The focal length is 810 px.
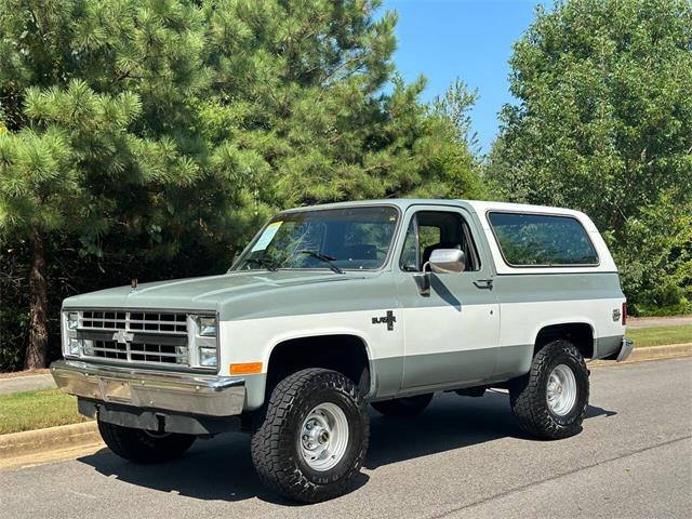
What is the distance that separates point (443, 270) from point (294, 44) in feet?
40.5

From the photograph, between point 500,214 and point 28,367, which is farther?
point 28,367

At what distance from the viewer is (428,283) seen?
20.4 ft

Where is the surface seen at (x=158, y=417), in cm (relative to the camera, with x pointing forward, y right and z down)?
(534, -123, 104)

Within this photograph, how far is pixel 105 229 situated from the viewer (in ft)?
35.7

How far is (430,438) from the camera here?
754 cm

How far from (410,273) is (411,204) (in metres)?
0.63

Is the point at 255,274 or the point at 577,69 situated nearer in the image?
the point at 255,274

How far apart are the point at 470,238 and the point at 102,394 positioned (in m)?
3.30

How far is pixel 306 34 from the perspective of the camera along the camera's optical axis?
17531 mm

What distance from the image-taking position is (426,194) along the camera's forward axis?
1831 cm

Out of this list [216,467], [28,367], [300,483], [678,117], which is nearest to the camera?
[300,483]

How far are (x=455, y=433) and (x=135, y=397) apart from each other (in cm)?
354

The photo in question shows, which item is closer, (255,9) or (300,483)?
(300,483)

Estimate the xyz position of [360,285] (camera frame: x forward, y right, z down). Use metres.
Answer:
(5.80, 0.10, 0.19)

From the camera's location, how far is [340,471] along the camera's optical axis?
18.1 ft

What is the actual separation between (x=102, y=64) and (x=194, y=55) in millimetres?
1174

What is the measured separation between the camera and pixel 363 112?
1791 centimetres

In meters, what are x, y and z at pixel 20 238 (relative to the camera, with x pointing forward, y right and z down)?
(11.15, -4.47, -0.29)

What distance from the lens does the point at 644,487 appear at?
5.77 m

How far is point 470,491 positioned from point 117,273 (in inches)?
362

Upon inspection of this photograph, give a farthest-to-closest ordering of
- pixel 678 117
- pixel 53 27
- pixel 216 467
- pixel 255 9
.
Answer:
pixel 678 117, pixel 255 9, pixel 53 27, pixel 216 467

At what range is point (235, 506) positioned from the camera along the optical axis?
5375 mm
